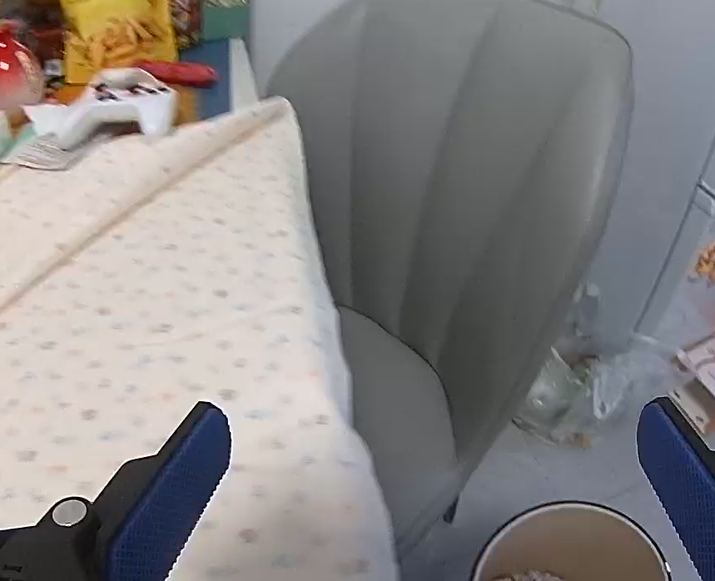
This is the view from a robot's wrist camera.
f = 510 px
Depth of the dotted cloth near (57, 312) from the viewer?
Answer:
33.4 centimetres
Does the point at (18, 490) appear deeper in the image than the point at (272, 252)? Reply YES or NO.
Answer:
NO
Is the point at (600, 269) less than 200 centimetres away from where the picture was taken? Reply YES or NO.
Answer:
YES
